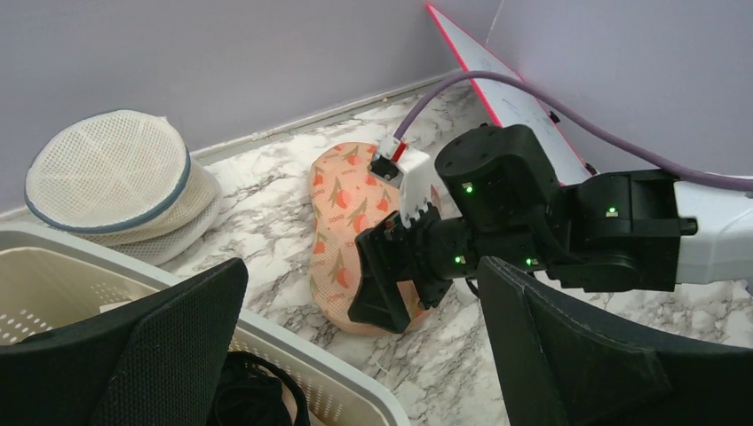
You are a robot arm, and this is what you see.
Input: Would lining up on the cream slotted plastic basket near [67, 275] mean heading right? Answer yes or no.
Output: no
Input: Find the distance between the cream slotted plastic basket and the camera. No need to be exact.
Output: 31 cm
